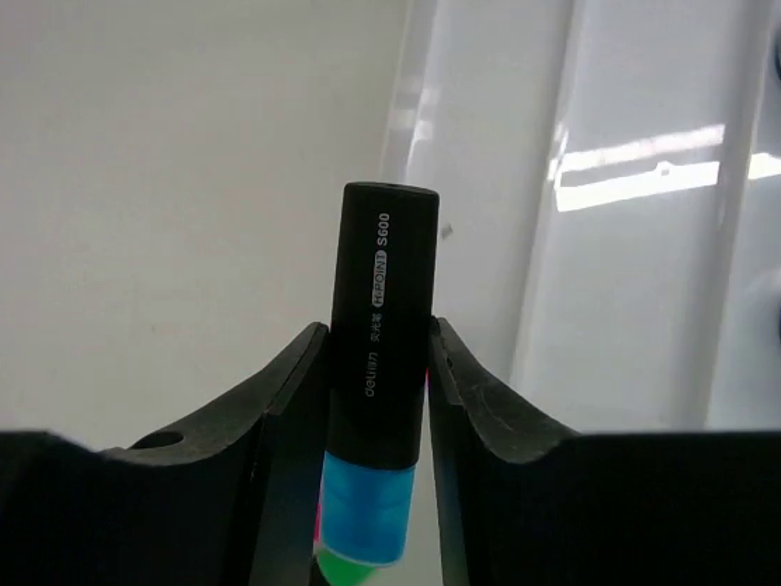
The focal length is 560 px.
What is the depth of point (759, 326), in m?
0.244
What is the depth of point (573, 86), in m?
0.280
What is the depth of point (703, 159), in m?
0.259
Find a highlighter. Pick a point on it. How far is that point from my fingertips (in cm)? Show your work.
Where the fingertips would meet: at (380, 331), depth: about 14.9 cm
Highlighter: at (389, 221), depth: about 13.5 cm
Ahead = object depth - fingertip depth = 13.5 - 14.9 = -1.4 cm
Right of the fingertips: about 0.3 cm
Down from the fingertips: about -2.9 cm
Total distance = sqrt(ahead^2 + right^2 + down^2) = sqrt((-1.4)^2 + 0.3^2 + (-2.9)^2) = 3.2 cm
